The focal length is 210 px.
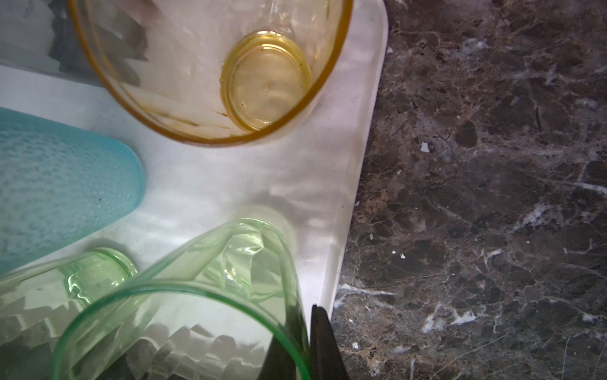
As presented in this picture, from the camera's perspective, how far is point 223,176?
0.160m

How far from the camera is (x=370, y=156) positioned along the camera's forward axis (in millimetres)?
158

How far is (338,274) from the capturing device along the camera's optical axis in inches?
6.26

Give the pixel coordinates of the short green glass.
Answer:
[203, 296]

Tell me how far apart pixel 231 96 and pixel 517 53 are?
0.645ft

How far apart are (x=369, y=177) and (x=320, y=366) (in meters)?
0.125

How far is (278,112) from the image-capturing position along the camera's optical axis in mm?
152

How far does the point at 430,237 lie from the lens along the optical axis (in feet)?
0.543

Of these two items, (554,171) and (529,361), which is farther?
(529,361)

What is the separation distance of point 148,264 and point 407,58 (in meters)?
0.244

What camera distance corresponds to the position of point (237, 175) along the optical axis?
0.160 metres

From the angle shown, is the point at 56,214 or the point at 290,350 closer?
the point at 290,350

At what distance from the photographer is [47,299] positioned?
0.116 meters

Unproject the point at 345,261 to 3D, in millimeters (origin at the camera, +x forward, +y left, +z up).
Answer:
(171, -36, -48)

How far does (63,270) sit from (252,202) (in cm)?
12.2

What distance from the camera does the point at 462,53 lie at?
0.479 feet

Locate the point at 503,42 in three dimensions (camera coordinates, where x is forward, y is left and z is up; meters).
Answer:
(0.144, -0.137, 0.098)
